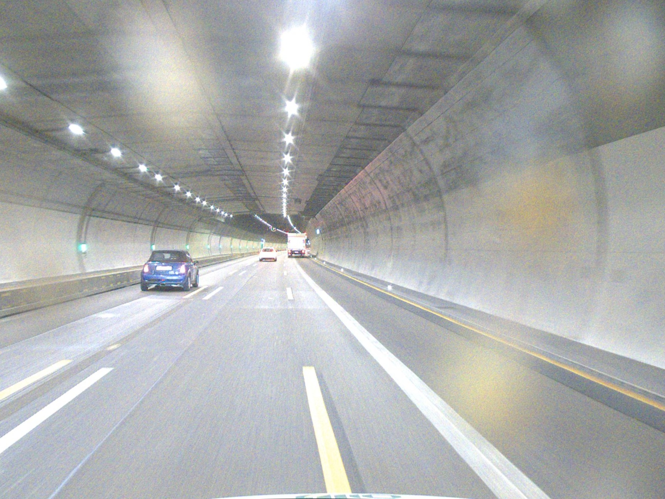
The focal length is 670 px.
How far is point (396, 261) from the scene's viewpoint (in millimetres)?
29051

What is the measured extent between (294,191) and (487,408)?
133 ft

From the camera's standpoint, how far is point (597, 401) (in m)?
6.87

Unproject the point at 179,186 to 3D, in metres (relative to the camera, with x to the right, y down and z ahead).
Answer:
(-9.10, -3.56, 39.67)

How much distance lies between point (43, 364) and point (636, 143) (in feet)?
27.9

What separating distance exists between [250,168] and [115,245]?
1449cm

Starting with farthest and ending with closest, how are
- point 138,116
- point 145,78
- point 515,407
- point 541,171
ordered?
point 138,116, point 145,78, point 541,171, point 515,407

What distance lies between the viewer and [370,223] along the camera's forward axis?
36923 mm

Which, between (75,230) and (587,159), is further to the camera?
(75,230)

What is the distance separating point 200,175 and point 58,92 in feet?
65.3

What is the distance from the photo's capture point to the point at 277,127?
21.8 meters

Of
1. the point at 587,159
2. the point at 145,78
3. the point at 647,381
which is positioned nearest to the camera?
the point at 647,381

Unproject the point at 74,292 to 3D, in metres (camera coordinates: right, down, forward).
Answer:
(-7.30, 1.15, 18.78)

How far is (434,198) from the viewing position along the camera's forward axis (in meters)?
21.5

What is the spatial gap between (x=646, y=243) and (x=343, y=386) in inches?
197

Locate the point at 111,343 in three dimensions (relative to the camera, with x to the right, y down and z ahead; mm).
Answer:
(-3453, 1404, 10401)

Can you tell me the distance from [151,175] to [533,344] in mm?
27516

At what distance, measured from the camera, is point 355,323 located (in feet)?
45.0

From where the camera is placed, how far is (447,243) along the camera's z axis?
67.5 ft

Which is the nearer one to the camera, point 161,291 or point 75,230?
point 161,291

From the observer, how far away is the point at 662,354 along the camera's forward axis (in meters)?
8.60

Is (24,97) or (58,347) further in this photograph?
(24,97)

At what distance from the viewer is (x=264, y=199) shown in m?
56.2
